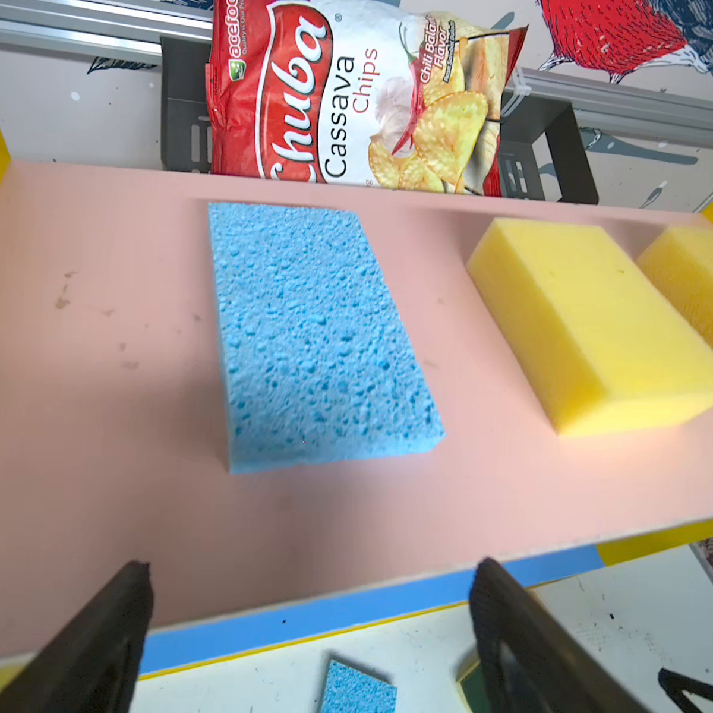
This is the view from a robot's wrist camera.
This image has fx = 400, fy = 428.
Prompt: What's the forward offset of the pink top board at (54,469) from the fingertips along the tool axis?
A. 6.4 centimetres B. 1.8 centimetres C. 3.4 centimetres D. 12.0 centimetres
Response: C

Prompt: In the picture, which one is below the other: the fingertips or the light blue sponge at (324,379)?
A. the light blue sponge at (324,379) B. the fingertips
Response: B

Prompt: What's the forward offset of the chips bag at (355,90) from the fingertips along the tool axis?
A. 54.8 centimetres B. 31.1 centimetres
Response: B

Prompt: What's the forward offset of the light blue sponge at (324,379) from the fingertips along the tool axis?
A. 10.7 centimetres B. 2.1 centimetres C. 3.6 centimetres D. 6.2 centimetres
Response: D

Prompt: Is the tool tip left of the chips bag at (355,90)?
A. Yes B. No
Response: A

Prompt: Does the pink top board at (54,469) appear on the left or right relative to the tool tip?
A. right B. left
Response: B

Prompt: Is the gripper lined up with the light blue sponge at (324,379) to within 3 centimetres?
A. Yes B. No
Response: A

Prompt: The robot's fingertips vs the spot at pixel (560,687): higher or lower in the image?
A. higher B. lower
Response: A

